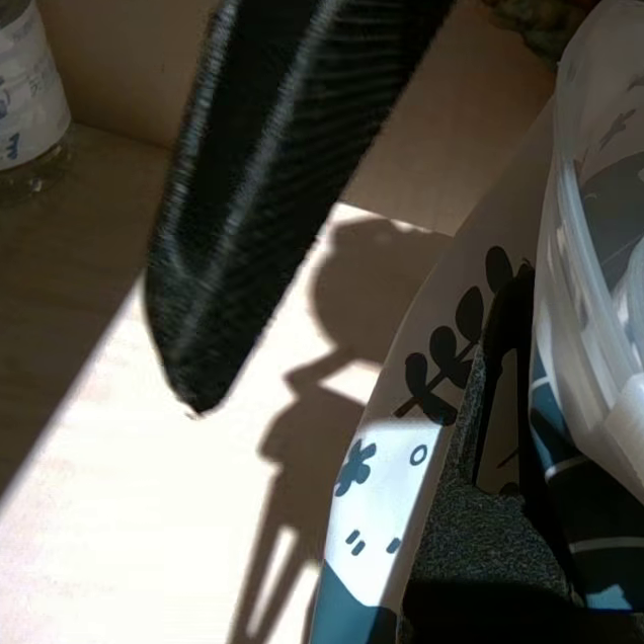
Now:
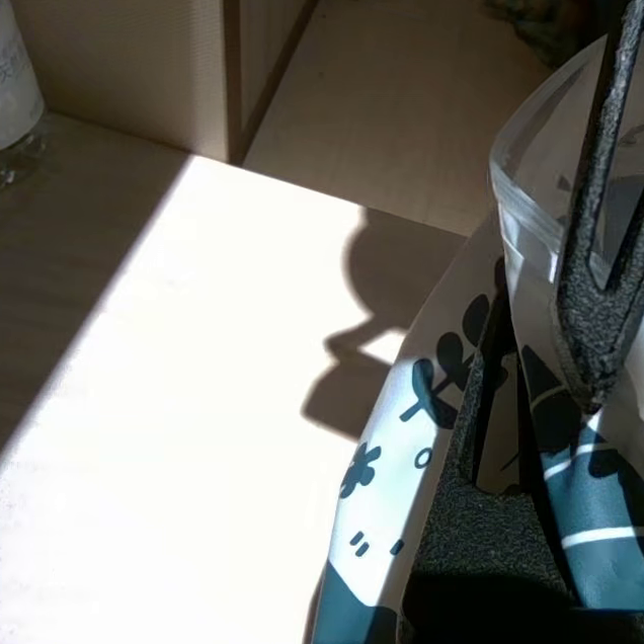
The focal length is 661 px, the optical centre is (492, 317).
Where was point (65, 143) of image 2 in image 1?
[89, 153]
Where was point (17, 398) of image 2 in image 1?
[44, 400]
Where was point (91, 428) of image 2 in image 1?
[115, 430]
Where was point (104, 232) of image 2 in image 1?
[127, 239]
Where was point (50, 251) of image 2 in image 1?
[75, 258]
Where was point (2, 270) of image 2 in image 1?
[29, 276]
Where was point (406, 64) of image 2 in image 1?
[415, 73]
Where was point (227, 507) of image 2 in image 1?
[246, 507]
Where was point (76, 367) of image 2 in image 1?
[100, 370]
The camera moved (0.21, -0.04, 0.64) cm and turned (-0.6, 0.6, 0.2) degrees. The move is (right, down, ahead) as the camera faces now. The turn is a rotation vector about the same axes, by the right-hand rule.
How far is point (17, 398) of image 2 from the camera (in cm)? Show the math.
Same point in image 1: (44, 400)
Lens distortion: too large to triangulate
Depth: about 22.8 cm
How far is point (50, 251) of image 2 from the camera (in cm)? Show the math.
Same point in image 1: (75, 258)
Lens distortion: too large to triangulate
Depth: about 26.3 cm
